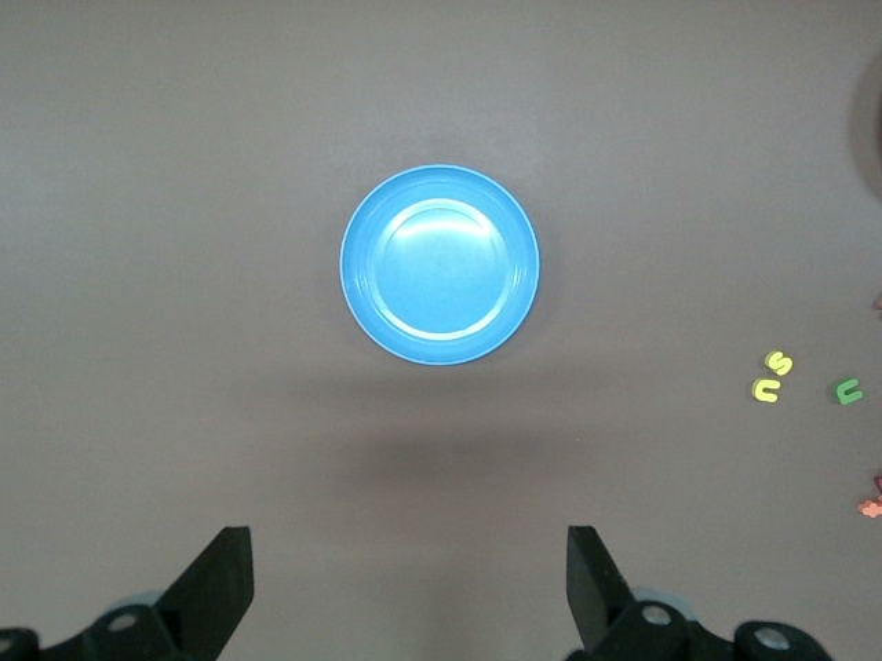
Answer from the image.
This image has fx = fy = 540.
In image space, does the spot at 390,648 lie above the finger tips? No.
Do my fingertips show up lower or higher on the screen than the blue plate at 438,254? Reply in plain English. The fingertips are lower in the shot.
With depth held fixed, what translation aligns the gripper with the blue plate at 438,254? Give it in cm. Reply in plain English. 0.3 centimeters right and 11.2 centimeters up in the gripper's own frame.
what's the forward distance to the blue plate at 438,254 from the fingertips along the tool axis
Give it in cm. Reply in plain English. Around 39.0 centimeters to go.
